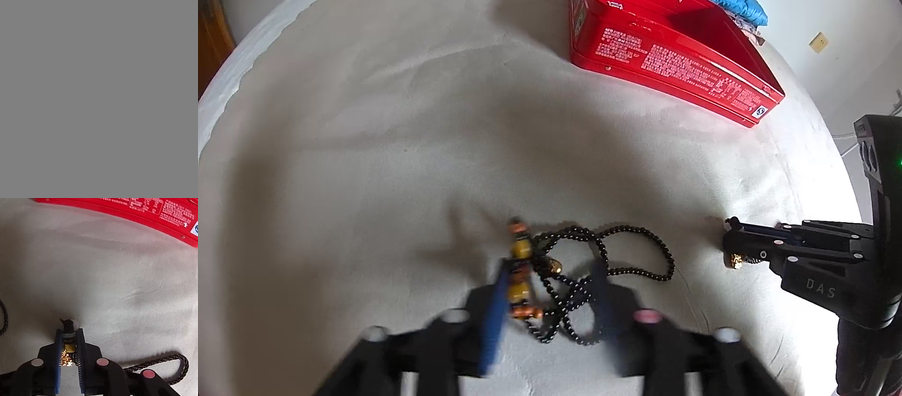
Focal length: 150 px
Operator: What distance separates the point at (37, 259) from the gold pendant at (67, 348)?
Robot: roughly 3.8 inches
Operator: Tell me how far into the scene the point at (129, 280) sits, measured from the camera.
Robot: 5.6 inches or so.
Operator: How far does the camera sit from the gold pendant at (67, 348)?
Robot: 4.3 inches, roughly.
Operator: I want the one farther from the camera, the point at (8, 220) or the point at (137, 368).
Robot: The point at (8, 220), by depth.
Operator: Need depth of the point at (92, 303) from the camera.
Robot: 5.3 inches.
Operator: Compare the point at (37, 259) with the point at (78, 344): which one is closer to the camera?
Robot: The point at (78, 344), it seems.
